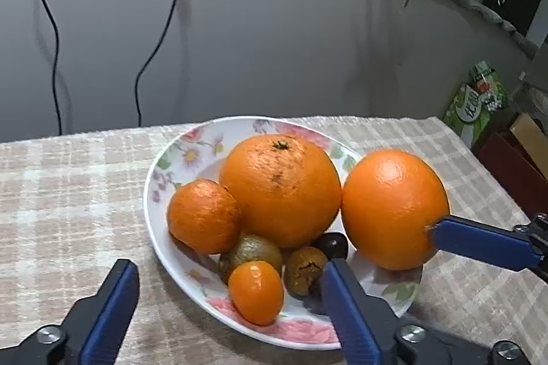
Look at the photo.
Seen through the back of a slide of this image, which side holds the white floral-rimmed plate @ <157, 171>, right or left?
right
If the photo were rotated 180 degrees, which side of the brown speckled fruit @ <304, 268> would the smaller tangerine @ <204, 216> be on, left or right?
right
